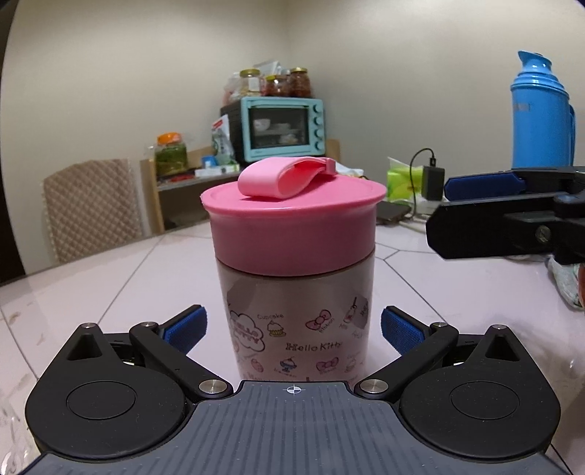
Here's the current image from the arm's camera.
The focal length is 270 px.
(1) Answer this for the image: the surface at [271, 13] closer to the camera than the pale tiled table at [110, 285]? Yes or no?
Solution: No.
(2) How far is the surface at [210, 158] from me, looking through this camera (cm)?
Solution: Approx. 123.1 cm.
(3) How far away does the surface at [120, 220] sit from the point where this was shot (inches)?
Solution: Approx. 38.7 in.
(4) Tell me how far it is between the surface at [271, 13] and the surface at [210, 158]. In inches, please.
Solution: Approx. 40.1 in.
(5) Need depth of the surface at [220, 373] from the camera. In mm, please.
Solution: Approx. 192 mm.
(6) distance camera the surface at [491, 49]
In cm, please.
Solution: Approx. 57.5 cm.
